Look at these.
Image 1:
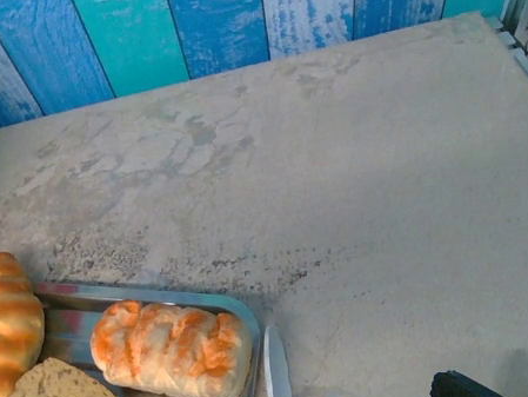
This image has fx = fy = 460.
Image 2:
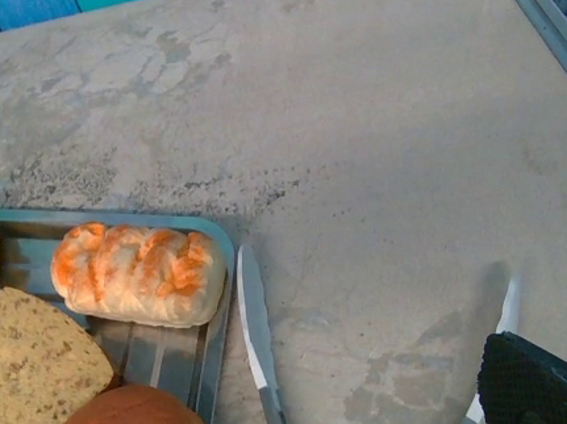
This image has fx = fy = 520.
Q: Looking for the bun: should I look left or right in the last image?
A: left
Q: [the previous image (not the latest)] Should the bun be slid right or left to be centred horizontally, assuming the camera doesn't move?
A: right
